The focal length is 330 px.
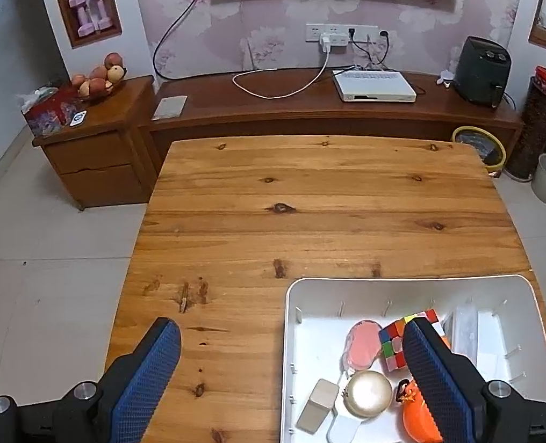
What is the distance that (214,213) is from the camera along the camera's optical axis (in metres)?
0.52

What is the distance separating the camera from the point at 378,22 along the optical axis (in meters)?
1.24

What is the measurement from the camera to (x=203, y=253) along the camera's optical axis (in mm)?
474

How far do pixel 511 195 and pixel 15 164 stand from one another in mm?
3077

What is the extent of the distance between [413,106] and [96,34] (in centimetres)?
142.7

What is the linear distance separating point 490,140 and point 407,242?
1.09 m

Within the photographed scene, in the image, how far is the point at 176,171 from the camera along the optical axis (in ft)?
1.94

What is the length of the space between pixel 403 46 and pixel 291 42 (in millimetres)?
531

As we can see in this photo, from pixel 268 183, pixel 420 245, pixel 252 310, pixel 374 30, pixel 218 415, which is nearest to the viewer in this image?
pixel 218 415

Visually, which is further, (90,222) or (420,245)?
(90,222)

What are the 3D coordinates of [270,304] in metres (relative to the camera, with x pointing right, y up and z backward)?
(-0.004, -0.107, -0.417)

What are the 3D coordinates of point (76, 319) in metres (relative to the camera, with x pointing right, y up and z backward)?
(-0.763, -0.369, -1.072)

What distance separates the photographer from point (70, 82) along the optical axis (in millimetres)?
1210

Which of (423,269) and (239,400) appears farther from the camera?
(423,269)

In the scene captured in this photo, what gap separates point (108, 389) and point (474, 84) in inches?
62.42

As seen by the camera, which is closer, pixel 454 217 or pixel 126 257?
pixel 454 217

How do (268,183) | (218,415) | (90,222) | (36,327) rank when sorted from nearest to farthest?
(218,415) → (268,183) → (36,327) → (90,222)

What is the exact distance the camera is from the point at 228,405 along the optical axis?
335 millimetres

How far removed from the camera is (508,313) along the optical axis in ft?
1.14

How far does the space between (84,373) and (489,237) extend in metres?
1.24

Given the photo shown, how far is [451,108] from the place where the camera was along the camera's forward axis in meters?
1.21

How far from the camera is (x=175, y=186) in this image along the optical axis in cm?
56.5

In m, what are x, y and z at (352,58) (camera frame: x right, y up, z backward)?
(0.367, 0.776, -1.394)
